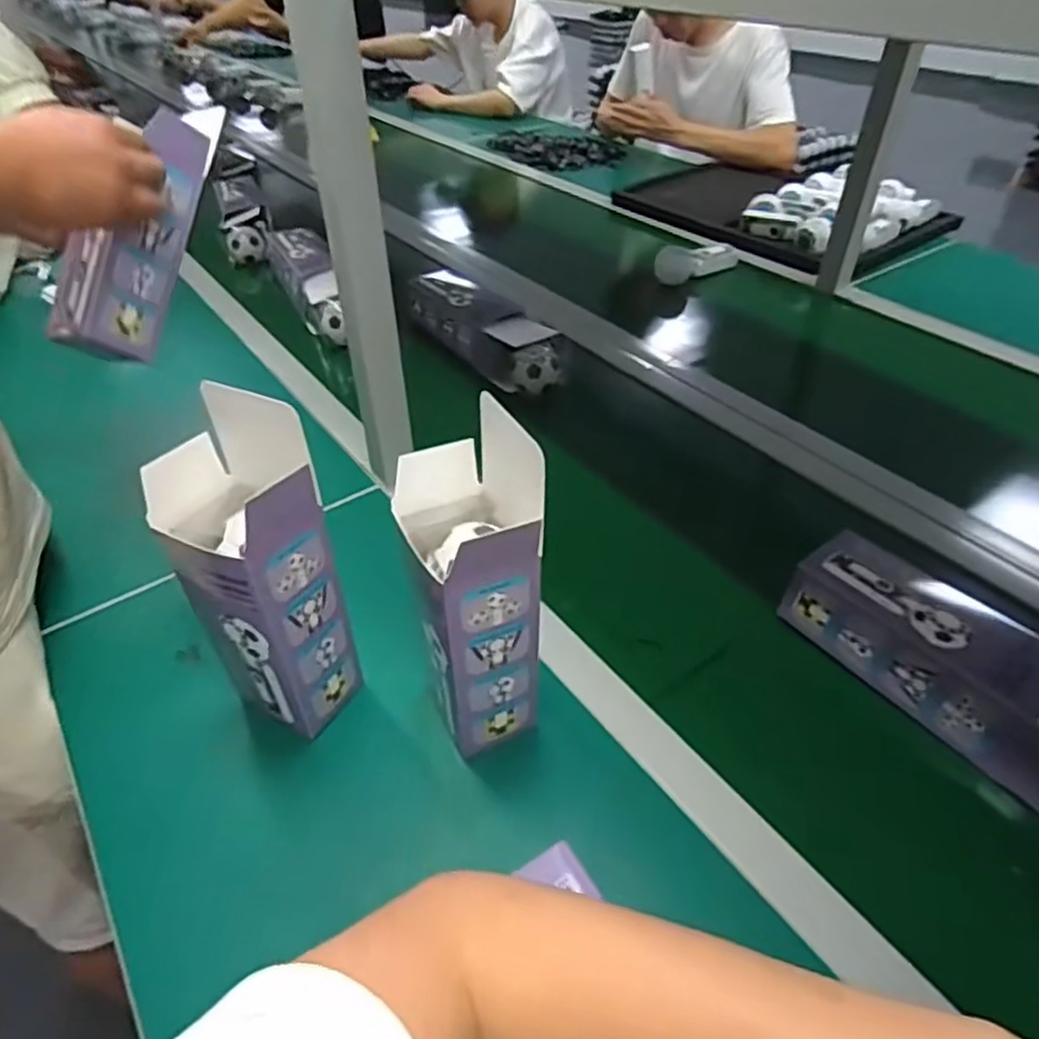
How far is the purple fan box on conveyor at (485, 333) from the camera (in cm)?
97.4
